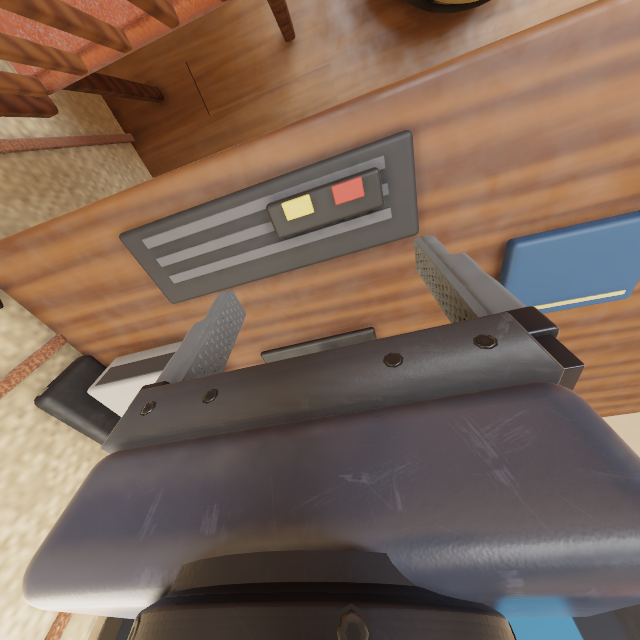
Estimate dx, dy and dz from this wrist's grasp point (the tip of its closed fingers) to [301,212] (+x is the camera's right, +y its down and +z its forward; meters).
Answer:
(-0.026, -0.123, 0.192)

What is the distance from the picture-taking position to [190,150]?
96.0 centimetres

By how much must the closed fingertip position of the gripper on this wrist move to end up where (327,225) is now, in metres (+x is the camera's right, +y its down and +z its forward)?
(0.010, -0.119, 0.230)

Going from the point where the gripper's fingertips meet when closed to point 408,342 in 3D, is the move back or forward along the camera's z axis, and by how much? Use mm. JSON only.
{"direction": "back", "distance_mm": 90}

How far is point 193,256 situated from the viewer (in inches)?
16.18

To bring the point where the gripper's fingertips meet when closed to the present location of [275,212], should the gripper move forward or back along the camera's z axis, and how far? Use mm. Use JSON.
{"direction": "forward", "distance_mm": 197}

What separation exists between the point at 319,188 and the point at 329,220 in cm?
4.3

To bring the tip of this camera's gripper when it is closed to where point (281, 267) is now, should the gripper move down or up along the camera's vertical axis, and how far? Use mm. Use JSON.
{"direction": "up", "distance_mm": 64}

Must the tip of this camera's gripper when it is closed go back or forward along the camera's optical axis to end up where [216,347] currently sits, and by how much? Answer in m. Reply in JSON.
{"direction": "back", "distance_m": 0.026}

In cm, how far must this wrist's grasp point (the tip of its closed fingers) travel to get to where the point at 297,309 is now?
35.1

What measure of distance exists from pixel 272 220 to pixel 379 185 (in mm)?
152

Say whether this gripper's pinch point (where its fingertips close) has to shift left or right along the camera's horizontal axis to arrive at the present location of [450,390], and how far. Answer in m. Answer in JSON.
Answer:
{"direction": "right", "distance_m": 0.026}

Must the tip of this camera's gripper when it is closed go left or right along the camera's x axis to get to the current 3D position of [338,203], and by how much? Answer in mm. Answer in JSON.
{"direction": "right", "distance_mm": 24}

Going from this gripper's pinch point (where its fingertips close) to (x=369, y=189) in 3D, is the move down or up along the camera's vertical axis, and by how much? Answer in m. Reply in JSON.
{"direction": "up", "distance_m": 0.148}

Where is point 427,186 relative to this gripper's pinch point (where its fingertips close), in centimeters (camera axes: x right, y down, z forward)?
(15.5, -17.0, 21.3)

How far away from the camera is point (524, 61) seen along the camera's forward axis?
11.35 inches

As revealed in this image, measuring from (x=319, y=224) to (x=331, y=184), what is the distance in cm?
5.3

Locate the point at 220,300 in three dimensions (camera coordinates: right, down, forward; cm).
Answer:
(-5.9, -1.2, 14.9)

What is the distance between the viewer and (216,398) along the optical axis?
69 millimetres

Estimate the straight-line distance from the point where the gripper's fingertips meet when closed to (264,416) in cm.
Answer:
10.7
